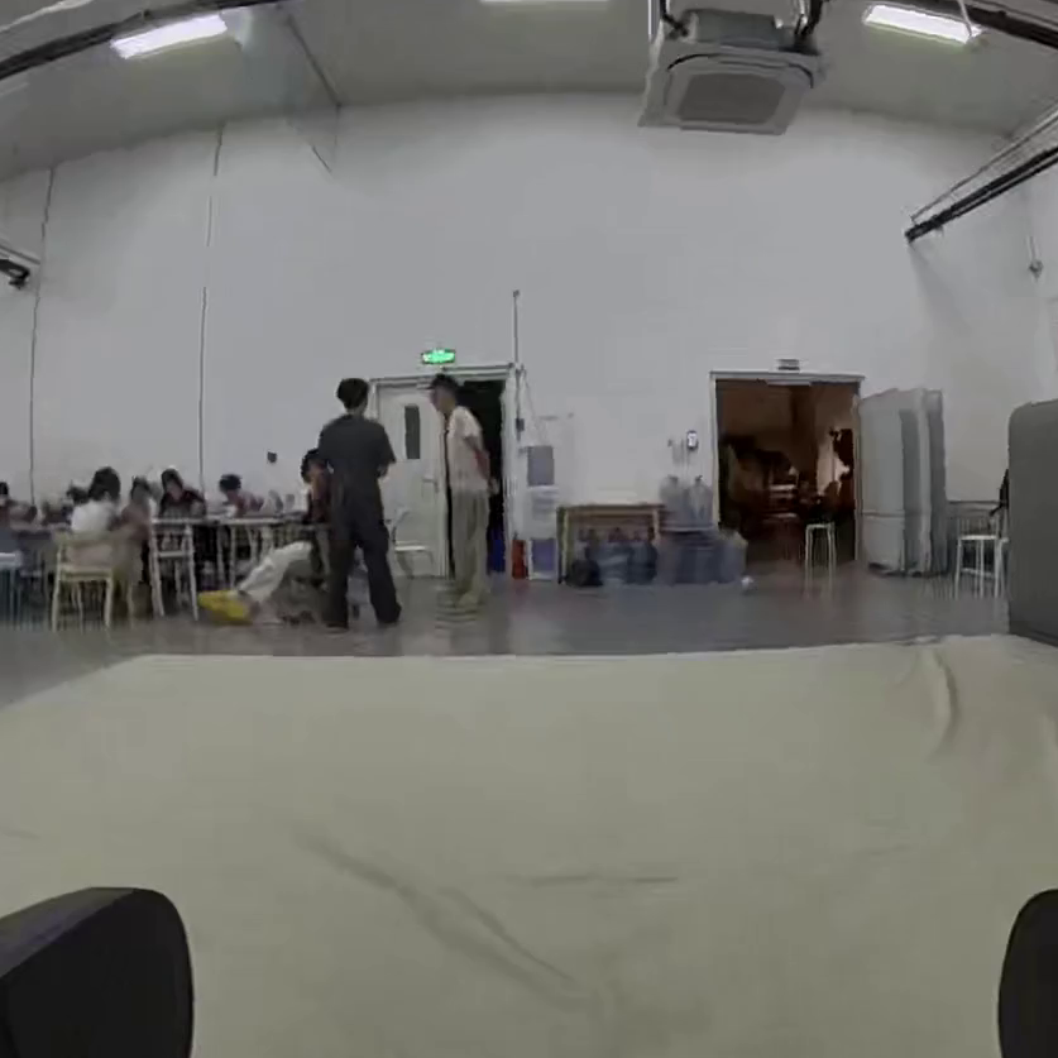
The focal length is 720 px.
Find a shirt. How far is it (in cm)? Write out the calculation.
Location: (354, 449)
Opposite edges: (346, 414), (371, 514)
Size in pixels = sqrt((371 - 346)**2 + (514 - 414)**2) = 103 px
True size ~ 67.9 cm
Depth = focal length * true size / size in pixels = 720 * 67.9 / 103 = 474.6 cm
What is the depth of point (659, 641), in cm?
421.9
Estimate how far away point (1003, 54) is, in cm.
539.8
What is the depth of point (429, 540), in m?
7.135
